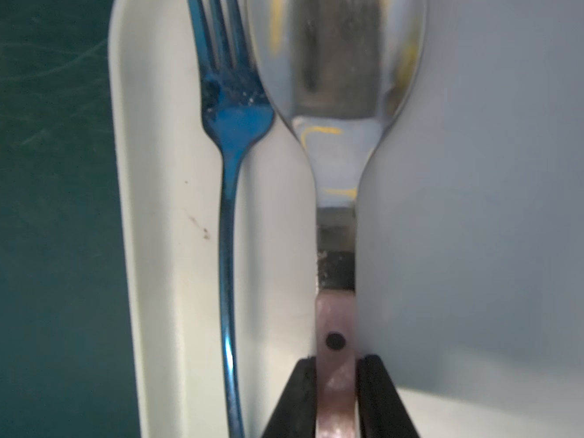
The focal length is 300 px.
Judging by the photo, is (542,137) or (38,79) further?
(38,79)

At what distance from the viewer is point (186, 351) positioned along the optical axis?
0.117 meters

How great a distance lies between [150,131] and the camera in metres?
0.100

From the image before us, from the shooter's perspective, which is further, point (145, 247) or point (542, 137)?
point (145, 247)

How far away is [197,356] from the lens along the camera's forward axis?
4.56 inches

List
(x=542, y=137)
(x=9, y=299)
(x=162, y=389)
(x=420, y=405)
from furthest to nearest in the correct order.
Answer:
1. (x=9, y=299)
2. (x=162, y=389)
3. (x=420, y=405)
4. (x=542, y=137)

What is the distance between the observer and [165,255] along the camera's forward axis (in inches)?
4.31

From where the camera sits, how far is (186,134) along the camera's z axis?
100 mm

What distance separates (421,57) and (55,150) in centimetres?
13.2

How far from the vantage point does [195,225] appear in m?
0.105

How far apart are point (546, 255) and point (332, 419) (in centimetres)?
7.3

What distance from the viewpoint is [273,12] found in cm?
6.9

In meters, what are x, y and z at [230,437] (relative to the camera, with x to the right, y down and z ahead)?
(-0.021, 0.072, 0.108)

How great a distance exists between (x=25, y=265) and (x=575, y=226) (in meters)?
0.200

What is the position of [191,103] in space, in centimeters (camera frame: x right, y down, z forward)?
(-3.0, -3.4, 9.7)

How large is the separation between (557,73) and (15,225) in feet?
0.642

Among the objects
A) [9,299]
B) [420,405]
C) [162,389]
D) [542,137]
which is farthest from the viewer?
[9,299]

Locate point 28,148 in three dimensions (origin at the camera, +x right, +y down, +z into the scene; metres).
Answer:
(-0.100, -0.025, 0.128)

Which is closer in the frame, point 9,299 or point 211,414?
point 211,414

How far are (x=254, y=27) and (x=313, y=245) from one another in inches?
2.23

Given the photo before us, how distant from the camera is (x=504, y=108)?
0.070 metres

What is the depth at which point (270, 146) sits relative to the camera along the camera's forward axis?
3.62 inches
